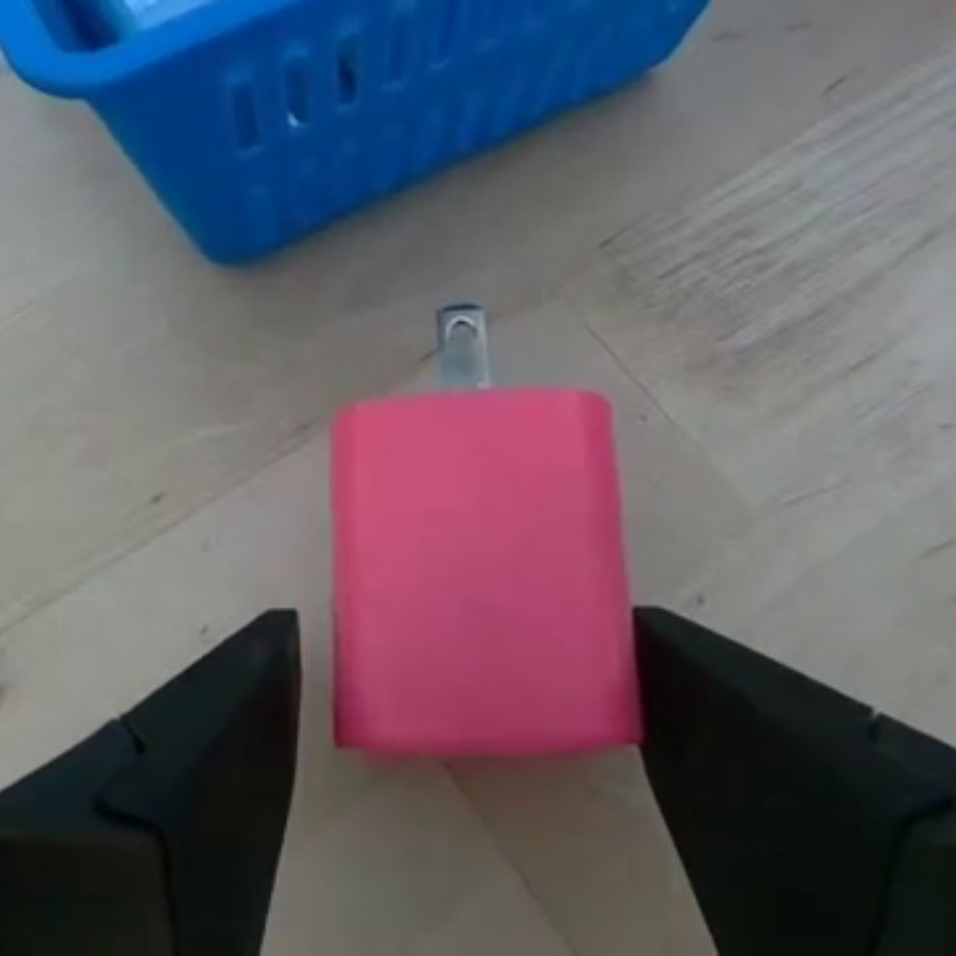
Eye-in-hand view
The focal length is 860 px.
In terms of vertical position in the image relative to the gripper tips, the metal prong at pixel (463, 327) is further up.
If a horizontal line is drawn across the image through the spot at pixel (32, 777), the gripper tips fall above it.
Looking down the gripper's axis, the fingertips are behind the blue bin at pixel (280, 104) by 1.9 cm.
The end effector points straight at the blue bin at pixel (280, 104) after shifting 2.2 cm left and 6.4 cm up.
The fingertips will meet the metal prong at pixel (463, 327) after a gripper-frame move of 0.3 cm right, 3.3 cm up and 3.6 cm forward.
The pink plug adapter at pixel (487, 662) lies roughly 2.5 cm from the fingertips.
